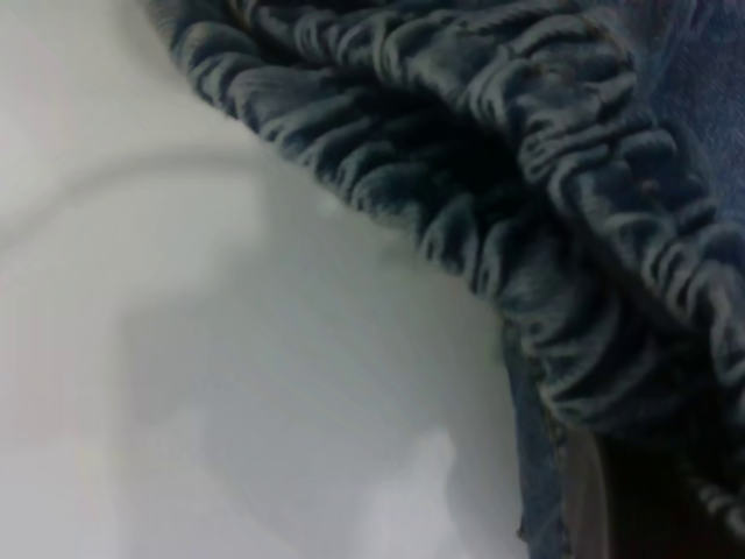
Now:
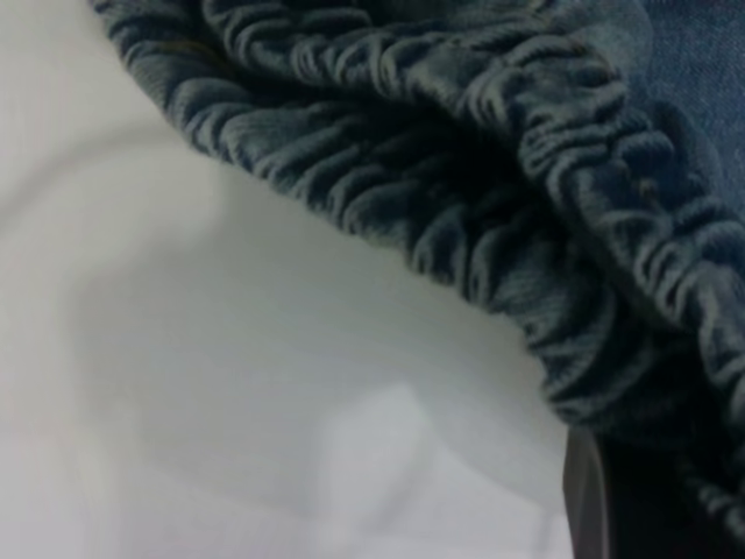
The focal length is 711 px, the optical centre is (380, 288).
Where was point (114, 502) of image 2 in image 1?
out of view
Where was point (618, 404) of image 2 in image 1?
on the gripper
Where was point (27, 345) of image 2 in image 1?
[57, 397]
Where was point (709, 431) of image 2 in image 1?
on the gripper
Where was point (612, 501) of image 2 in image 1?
on the gripper
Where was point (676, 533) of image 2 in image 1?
on the gripper
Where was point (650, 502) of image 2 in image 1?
on the gripper
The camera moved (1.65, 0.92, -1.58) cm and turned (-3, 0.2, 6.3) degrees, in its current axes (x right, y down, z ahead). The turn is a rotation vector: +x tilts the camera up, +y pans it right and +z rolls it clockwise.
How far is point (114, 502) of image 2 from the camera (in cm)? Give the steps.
Same point in image 1: out of view, so can't triangulate
Depth: about 18.1 cm
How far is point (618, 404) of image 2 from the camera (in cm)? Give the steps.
Same point in image 1: it moves with the camera, so can't triangulate
Depth: about 10.8 cm
